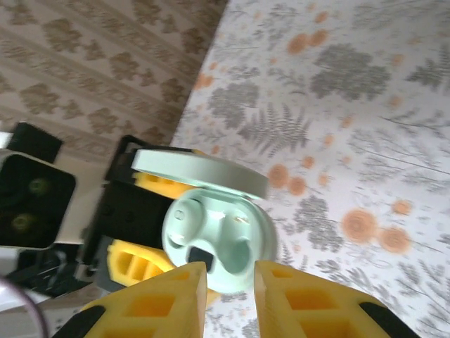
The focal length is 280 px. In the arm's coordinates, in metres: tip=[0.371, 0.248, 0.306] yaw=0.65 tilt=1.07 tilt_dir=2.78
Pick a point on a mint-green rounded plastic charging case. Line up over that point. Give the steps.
Mint-green rounded plastic charging case: at (213, 225)
Where the gripper would land: (423, 277)
Offset right in the picture ≈ -0.018 m
Offset up in the picture ≈ 0.020 m
Picture right, in the arm's axes = (cos(yaw), sin(yaw)) = (cos(0.65), sin(0.65)) = (0.796, 0.605)
Picture up, in the arm's axes = (-sin(yaw), cos(yaw)) = (-0.605, 0.796)
Move = offset right × picture right + offset up × picture up = -0.018 × (0.796, 0.605) + 0.020 × (-0.605, 0.796) = (-0.026, 0.005) m
Goal = tip + move = (0.371, 0.248) + (-0.026, 0.005) = (0.345, 0.253) m
Length of the move = √((-0.026)² + 0.005²) = 0.026 m
Lined up before moving (within 0.02 m)? 0.026 ≥ 0.02, so no
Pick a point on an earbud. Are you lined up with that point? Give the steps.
Earbud: at (183, 221)
Where the gripper would land: (423, 277)
Offset right in the picture ≈ -0.029 m
Offset up in the picture ≈ 0.022 m
Picture right, in the arm's axes = (cos(yaw), sin(yaw)) = (cos(0.65), sin(0.65)) = (0.796, 0.605)
Picture up, in the arm's axes = (-sin(yaw), cos(yaw)) = (-0.605, 0.796)
Move = offset right × picture right + offset up × picture up = -0.029 × (0.796, 0.605) + 0.022 × (-0.605, 0.796) = (-0.036, 0.000) m
Goal = tip + move = (0.371, 0.248) + (-0.036, 0.000) = (0.335, 0.248) m
Length of the move = √((-0.036)² + 0.000²) = 0.036 m
Lined up (within 0.02 m)? 0.036 ≥ 0.02, so no
